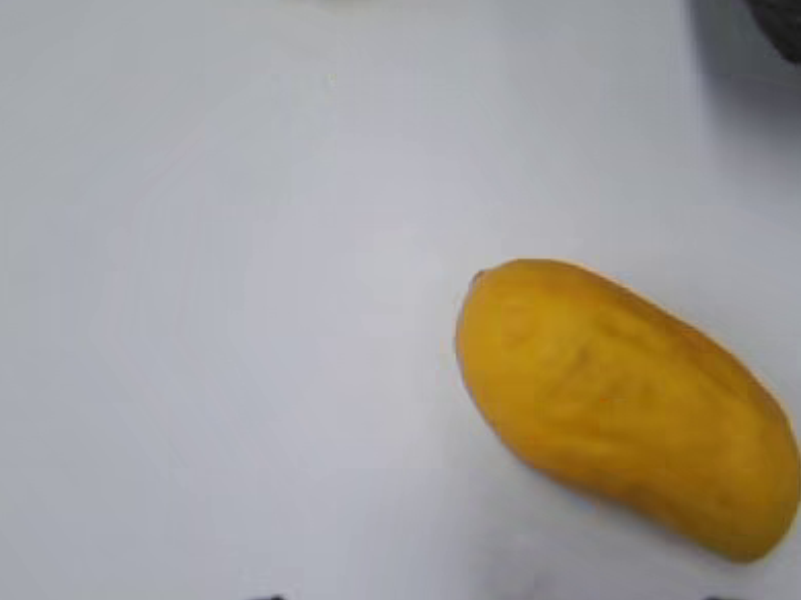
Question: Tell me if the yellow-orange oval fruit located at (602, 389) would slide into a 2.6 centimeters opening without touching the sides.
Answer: no

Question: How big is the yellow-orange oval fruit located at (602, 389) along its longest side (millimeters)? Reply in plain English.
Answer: Physically, the yellow-orange oval fruit located at (602, 389) is about 113 millimeters in length.

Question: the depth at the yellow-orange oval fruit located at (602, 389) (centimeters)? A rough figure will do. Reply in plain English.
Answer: The yellow-orange oval fruit located at (602, 389) appears at a camera distance of 29 centimeters.

